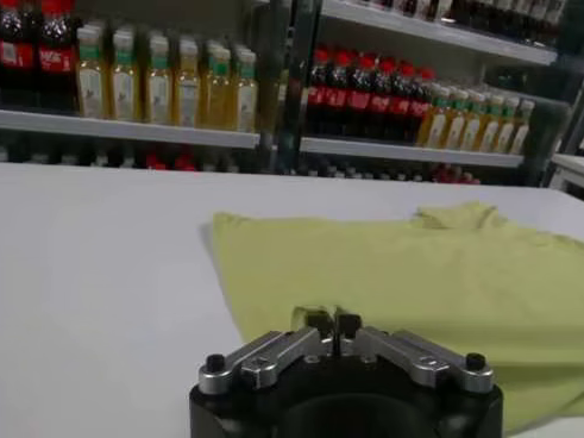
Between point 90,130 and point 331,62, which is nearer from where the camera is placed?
point 90,130

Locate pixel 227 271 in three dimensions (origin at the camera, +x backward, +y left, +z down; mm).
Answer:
(-349, 56, 47)

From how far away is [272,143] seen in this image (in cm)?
99.4

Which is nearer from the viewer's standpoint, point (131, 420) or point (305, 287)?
point (131, 420)

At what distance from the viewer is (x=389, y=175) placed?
145.0 cm

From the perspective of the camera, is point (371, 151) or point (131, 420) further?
point (371, 151)

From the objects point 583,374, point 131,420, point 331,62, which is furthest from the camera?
point 331,62

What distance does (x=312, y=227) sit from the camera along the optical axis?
45.3 centimetres

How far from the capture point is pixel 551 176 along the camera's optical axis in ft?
4.196

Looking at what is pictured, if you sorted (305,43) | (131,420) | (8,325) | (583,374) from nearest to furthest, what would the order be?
(131,420) → (8,325) → (583,374) → (305,43)

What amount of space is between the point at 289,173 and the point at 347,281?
68.4 centimetres

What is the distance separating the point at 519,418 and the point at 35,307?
13.17 inches

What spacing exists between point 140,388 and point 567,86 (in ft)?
4.940

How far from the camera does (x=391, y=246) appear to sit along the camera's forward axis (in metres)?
0.447

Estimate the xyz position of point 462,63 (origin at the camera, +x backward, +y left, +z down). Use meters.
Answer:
(-1.530, -0.675, -0.615)

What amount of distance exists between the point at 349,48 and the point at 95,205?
116.0 cm

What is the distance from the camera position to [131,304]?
0.295 metres

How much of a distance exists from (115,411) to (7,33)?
92.1 cm

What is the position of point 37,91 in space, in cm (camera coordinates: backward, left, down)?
(-89.5, 56.6, -28.4)

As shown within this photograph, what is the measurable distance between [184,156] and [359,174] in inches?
21.79

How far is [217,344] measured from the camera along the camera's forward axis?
271 mm

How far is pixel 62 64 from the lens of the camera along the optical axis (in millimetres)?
877

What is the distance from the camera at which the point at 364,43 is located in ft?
4.436
